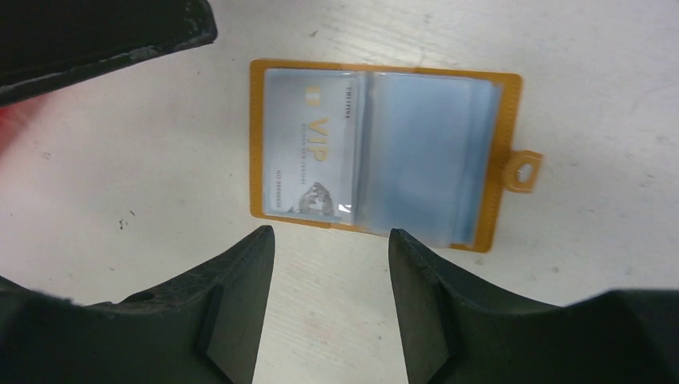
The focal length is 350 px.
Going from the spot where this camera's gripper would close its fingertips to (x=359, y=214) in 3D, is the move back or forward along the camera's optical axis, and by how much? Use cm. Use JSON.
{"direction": "forward", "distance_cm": 7.5}

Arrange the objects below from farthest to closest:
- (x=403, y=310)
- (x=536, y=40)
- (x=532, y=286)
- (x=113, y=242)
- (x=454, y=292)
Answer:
(x=113, y=242) > (x=532, y=286) > (x=536, y=40) > (x=403, y=310) > (x=454, y=292)

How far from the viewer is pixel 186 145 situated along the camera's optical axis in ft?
0.810

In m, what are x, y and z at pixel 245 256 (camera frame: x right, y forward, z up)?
(-0.027, 0.104, -0.020)

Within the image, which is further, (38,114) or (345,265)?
(38,114)

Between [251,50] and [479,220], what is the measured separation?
17.7 centimetres

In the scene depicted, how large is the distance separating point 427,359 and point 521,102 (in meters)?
0.161

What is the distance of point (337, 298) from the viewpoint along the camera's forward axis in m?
0.248

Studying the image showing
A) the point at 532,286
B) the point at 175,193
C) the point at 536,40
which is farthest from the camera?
the point at 175,193

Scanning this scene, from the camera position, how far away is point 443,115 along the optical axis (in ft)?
0.664

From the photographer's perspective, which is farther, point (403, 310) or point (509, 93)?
point (509, 93)

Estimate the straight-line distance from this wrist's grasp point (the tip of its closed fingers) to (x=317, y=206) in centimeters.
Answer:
8.5

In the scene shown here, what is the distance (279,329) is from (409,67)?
0.208 metres

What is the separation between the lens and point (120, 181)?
0.268m

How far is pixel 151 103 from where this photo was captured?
0.805ft

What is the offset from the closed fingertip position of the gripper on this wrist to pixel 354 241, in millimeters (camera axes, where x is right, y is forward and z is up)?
(15, 86, -15)

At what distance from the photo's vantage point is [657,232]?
192mm

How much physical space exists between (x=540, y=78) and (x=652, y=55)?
5.1cm

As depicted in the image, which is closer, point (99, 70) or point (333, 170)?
point (99, 70)

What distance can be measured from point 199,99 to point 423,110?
14.9 centimetres

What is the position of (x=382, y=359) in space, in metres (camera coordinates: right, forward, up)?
(0.033, 0.251, -0.122)

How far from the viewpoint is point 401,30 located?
19.8 cm

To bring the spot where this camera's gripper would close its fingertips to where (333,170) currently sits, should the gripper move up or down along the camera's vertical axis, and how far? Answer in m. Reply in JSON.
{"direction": "up", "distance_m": 0.032}

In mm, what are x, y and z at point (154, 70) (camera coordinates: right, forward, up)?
(-127, 239, 84)

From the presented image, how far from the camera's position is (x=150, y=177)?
0.855 ft

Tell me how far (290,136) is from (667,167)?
0.699 feet

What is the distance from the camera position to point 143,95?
0.245m
